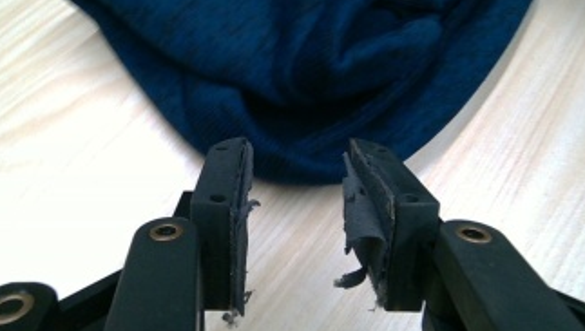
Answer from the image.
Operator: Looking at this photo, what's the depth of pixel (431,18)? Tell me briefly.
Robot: 18.5 centimeters, roughly.
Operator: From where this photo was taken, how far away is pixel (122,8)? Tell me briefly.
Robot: I'd estimate 17.4 centimeters.
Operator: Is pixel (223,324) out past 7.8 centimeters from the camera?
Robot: yes
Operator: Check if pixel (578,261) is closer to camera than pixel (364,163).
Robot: no
